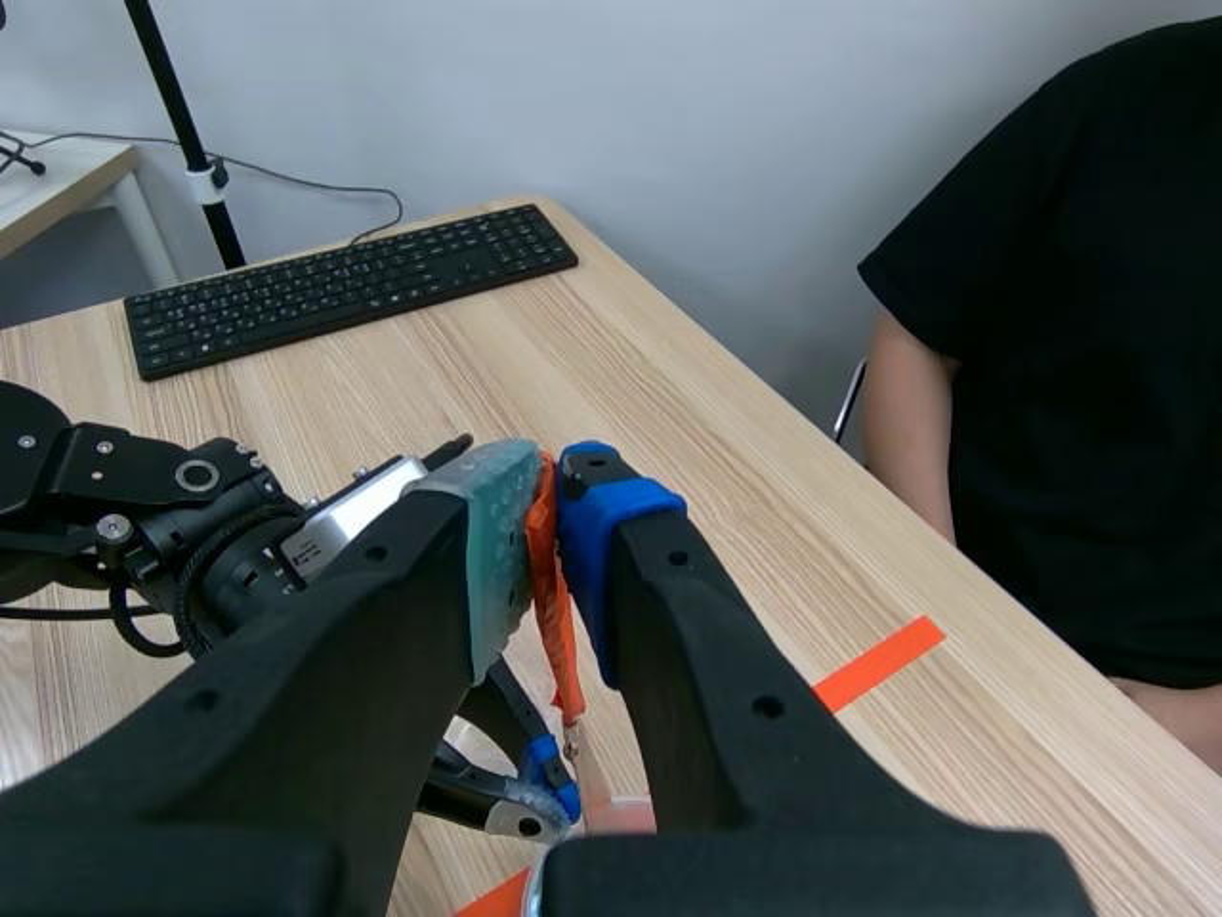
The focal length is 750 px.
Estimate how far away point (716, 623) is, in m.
0.077
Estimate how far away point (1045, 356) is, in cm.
60.5
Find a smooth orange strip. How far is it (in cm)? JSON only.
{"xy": [913, 639], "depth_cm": 48.9}
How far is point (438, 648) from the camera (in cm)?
9.5
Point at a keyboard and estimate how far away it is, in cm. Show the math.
Location: (201, 323)
Edge pixels: (132, 340), (558, 234)
Size in pixels = √((558 − 132)² + (340 − 234)²) = 439 px
Physical size ≈ 41.8 cm
Depth = focal length × physical size ÷ size in pixels = 750 × 41.8 ÷ 439 = 71.4 cm
